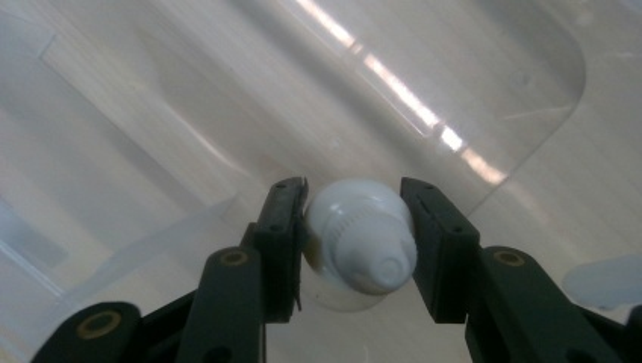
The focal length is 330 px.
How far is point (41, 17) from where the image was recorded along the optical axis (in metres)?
0.166

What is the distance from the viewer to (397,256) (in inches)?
2.75

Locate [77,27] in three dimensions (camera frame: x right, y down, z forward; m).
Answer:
(-0.123, -0.078, 0.165)

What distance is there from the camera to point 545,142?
15.8 centimetres

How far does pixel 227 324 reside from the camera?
0.052 metres

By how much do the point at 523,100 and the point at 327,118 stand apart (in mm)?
94

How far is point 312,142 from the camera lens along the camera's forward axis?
16.6 centimetres

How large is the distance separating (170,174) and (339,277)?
12.9cm

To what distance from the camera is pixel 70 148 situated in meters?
0.175

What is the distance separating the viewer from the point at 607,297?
0.551 ft

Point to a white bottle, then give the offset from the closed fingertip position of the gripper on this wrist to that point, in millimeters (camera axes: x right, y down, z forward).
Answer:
(362, 245), offset (0, 8, -40)

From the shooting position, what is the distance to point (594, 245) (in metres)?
0.164

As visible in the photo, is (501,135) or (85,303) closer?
(501,135)

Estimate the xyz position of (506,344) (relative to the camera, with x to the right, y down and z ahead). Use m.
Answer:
(0.031, 0.027, 0.054)

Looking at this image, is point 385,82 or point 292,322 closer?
point 385,82

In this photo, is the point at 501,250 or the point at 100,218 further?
the point at 100,218

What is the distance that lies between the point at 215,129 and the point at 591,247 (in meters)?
0.199
